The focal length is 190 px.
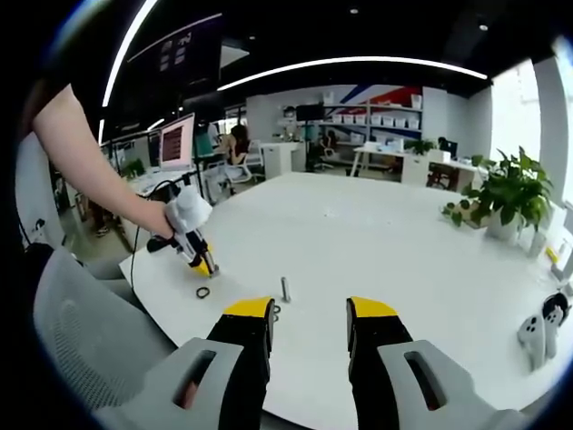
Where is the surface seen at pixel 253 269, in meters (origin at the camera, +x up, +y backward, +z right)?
(-0.126, -0.430, -0.077)

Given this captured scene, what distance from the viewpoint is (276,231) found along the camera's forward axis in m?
0.591

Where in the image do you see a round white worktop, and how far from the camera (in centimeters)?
(379,235), 52.1 centimeters

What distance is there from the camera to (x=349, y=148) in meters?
4.805

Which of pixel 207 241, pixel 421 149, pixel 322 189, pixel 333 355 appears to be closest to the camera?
pixel 333 355

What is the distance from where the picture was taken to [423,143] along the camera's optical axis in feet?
7.947

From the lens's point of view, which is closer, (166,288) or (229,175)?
(166,288)

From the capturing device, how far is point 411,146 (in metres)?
2.585

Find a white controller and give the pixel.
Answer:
(539, 329)

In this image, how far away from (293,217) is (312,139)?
401.2cm

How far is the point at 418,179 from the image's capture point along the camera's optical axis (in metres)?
2.285

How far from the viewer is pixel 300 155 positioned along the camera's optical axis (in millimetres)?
4053

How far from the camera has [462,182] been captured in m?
2.144

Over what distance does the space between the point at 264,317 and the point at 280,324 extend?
0.815 feet

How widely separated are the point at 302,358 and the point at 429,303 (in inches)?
10.34

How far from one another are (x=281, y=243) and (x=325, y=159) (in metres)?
4.509

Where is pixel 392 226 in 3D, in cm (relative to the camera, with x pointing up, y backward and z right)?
(-3.9, -55.4, 34.3)

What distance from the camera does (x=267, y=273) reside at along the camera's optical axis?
1.366ft

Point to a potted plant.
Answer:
(513, 193)

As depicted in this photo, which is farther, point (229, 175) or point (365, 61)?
point (365, 61)
